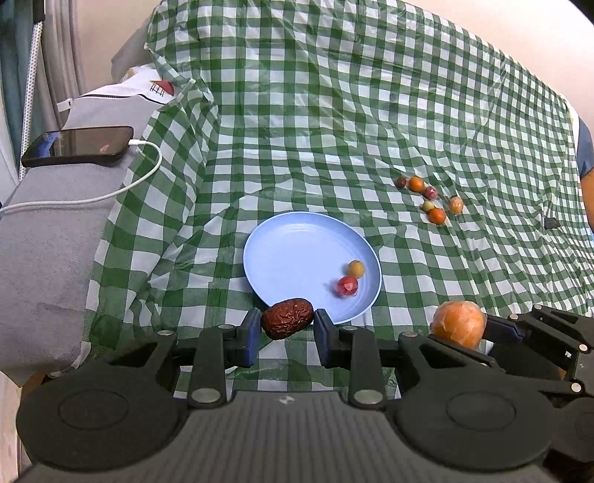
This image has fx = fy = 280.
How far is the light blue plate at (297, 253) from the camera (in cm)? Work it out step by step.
Actual size ~ 20.0 cm
Opposite edges: (245, 246), (381, 283)
Size in the image = sqrt((381 - 245)**2 + (283 - 246)**2) = 141 px
Depth = focal length * actual size / size in the image = 280 * 20.0 / 141 = 39.7 cm
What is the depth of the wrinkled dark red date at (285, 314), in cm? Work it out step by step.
Actual size ~ 1.8 cm
Opposite edges: (279, 302), (295, 332)
Size in the image = sqrt((295 - 279)**2 + (332 - 302)**2) = 34 px
Depth = focal length * actual size / size in the image = 280 * 1.8 / 34 = 14.8 cm
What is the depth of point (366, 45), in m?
0.543
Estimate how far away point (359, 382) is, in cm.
6.5
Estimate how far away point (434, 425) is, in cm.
4.4
